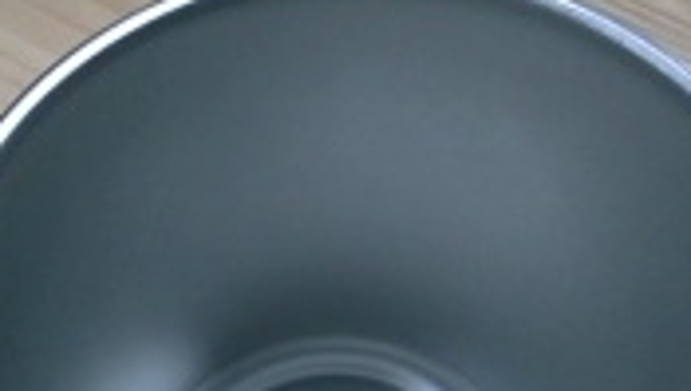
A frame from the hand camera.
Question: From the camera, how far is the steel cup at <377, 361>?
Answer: The steel cup at <377, 361> sits about 0.127 meters away.

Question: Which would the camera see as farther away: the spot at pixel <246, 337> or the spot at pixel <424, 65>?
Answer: The spot at pixel <246, 337> is the more distant one.

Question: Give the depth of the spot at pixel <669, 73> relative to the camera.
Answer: The depth is 0.090 meters.

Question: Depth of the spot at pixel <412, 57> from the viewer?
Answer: Depth: 0.099 meters.

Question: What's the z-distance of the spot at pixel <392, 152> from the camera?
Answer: It's about 0.105 meters away.

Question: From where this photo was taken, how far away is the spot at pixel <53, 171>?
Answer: Depth: 0.088 meters.

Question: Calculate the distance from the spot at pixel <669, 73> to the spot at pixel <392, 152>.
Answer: Straight line: 0.032 meters.

